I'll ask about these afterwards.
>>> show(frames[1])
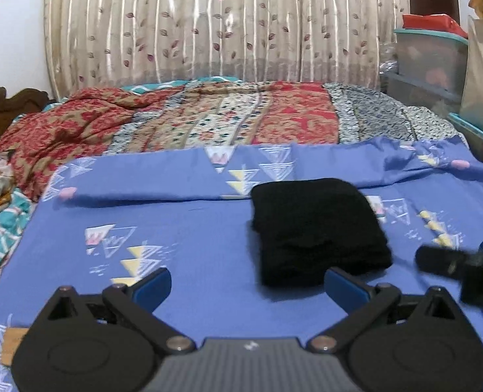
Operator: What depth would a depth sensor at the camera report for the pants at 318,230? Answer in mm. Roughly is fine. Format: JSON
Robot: {"answer_mm": 318}
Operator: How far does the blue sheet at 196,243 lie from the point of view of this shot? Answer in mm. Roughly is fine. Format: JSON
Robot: {"answer_mm": 422}
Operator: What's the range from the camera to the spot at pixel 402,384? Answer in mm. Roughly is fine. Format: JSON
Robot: {"answer_mm": 33}
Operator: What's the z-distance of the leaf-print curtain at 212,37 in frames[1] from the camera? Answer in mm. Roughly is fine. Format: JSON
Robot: {"answer_mm": 1059}
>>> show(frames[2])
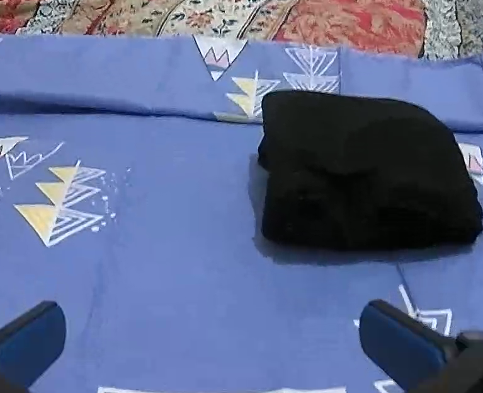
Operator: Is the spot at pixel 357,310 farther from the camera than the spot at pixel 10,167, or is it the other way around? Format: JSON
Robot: {"answer": "spot at pixel 10,167"}
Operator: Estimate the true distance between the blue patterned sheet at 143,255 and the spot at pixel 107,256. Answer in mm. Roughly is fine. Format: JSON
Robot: {"answer_mm": 31}
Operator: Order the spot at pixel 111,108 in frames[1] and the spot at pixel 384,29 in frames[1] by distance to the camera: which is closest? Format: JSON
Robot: {"answer": "spot at pixel 111,108 in frames[1]"}
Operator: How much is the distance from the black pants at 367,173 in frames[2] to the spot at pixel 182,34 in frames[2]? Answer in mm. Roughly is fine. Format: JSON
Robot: {"answer_mm": 428}
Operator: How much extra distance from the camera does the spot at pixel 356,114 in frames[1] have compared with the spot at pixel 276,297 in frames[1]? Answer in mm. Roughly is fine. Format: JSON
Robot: {"answer_mm": 430}
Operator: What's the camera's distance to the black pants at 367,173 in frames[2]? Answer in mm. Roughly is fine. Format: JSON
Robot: {"answer_mm": 378}
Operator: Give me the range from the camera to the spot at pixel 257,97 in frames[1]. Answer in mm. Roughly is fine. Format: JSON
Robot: {"answer_mm": 828}
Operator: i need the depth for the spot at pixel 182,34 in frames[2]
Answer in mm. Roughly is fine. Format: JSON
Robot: {"answer_mm": 685}
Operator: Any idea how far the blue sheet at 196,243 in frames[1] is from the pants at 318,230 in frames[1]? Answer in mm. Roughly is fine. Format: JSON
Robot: {"answer_mm": 214}
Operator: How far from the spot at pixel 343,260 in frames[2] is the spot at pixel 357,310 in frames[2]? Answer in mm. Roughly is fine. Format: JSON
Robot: {"answer_mm": 58}
